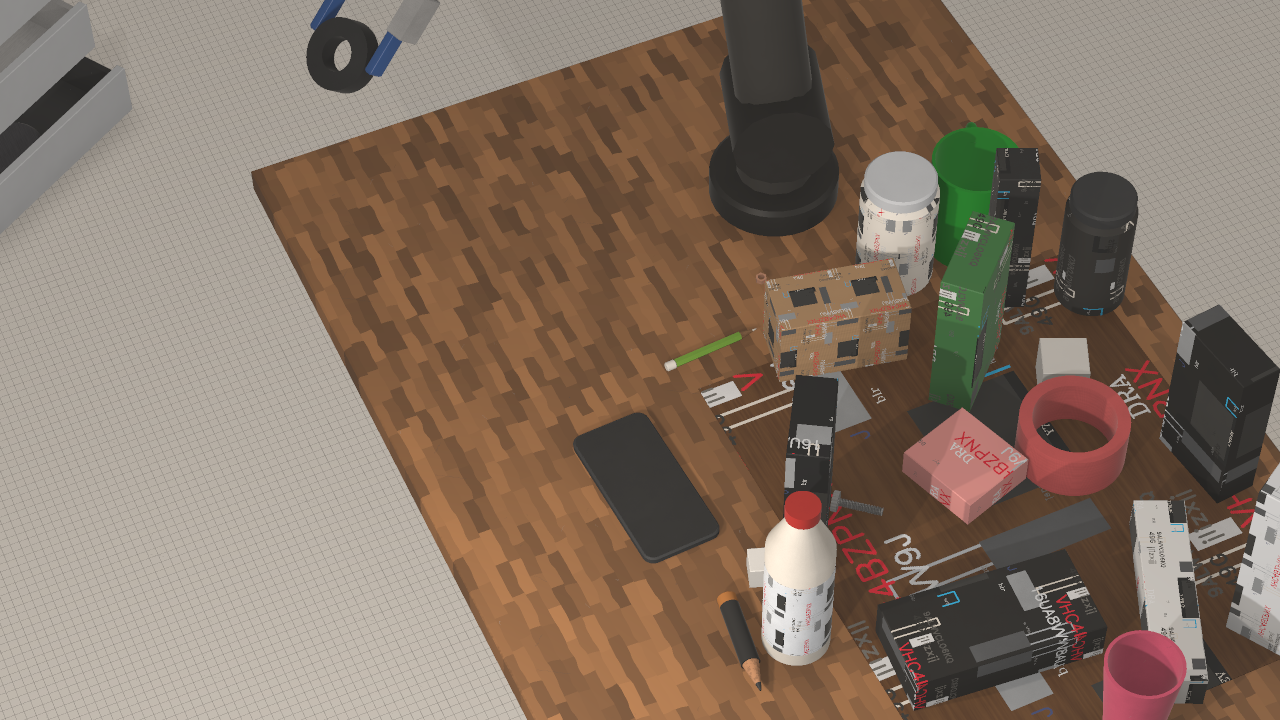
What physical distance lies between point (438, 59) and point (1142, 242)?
3.090ft

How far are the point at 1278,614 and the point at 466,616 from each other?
3.694 feet

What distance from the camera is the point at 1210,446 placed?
8.822ft

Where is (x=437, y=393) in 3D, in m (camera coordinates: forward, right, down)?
(2.811, -0.186, 0.031)

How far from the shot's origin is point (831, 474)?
105.05 inches

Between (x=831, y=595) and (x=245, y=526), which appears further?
(x=245, y=526)

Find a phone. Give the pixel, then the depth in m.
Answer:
(646,487), 2.730 m

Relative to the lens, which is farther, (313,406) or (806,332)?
(313,406)

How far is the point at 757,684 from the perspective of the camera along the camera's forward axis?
8.508 feet

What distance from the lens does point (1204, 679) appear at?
8.402ft

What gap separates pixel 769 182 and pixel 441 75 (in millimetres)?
1174

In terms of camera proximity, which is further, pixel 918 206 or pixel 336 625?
pixel 336 625

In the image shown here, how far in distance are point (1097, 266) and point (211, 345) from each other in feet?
4.233

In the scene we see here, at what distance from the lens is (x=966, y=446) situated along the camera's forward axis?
8.951 ft

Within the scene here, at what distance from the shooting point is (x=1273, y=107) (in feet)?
12.874

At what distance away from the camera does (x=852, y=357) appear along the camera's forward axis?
281.0cm

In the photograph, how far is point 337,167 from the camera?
117.78 inches

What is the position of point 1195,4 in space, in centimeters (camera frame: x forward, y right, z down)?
(404.5, 73.5, -47.0)
